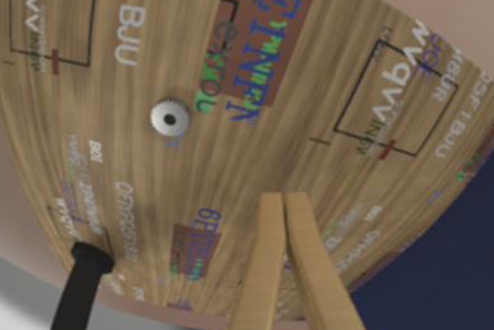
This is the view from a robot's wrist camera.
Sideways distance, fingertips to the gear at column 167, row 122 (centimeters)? left by 8.9 cm
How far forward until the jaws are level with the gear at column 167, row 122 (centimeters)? 12.0 cm
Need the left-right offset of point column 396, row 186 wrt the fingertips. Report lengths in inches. right by 6.4 in
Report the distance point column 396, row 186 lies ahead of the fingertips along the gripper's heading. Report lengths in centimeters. 13.2 cm
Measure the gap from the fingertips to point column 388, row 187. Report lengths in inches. 9.4 in
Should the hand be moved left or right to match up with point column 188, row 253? left
